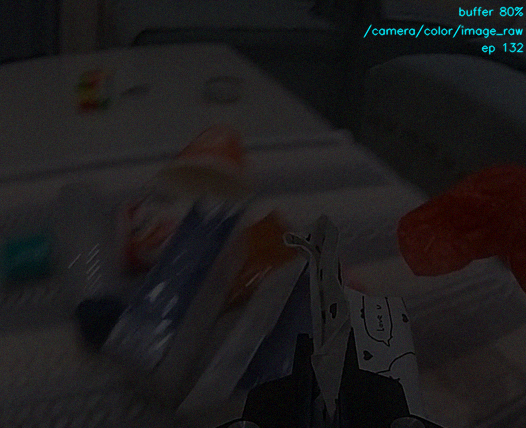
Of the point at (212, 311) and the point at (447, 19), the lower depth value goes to the point at (212, 311).
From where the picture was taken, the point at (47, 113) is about 66.8 cm away.
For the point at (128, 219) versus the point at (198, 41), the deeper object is the point at (198, 41).
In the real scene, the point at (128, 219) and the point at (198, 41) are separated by 101.0 cm, point to point.
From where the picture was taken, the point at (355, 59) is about 137.9 cm away.
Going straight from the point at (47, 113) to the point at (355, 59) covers 103.3 cm.
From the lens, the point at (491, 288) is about 36.5 cm away.
